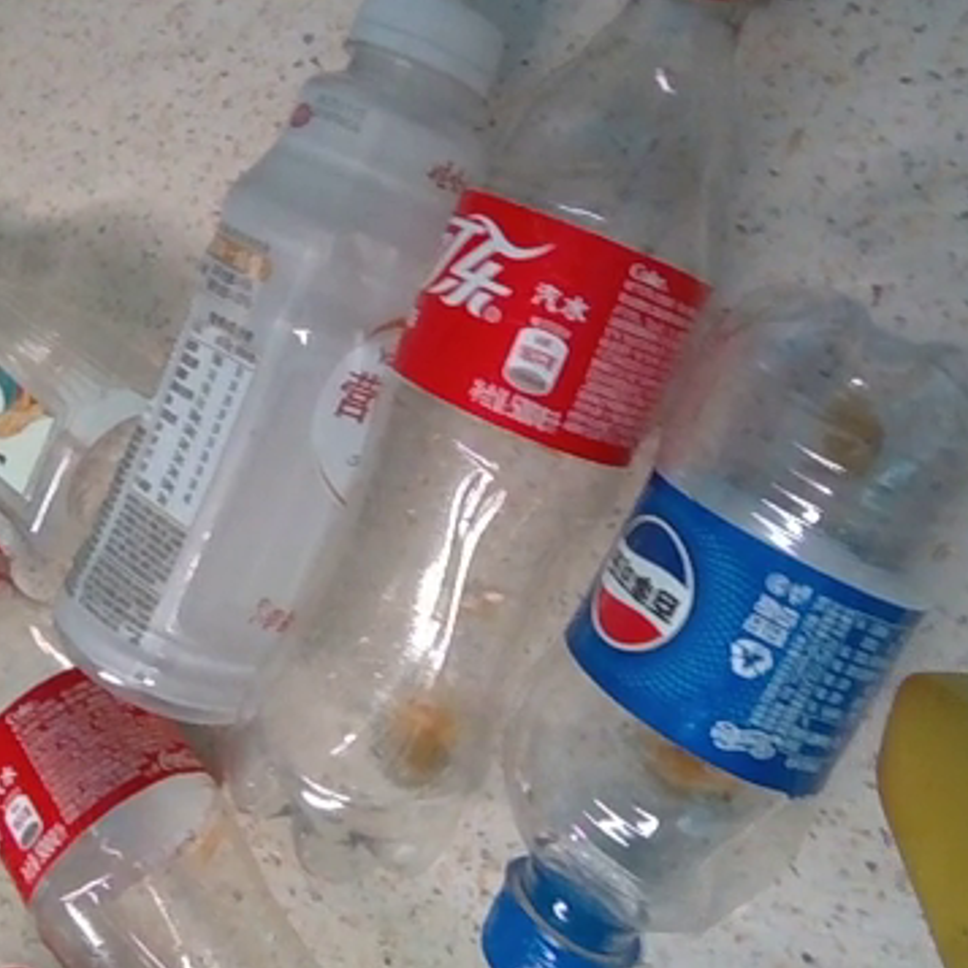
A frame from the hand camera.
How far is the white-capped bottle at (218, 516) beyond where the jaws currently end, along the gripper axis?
152 mm
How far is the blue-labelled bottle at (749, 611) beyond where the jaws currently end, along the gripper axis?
81 mm
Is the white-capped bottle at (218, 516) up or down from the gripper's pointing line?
down
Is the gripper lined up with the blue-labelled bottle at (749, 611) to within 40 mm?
no
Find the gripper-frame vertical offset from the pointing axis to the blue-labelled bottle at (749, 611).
down: 56 mm
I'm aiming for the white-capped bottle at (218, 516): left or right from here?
left
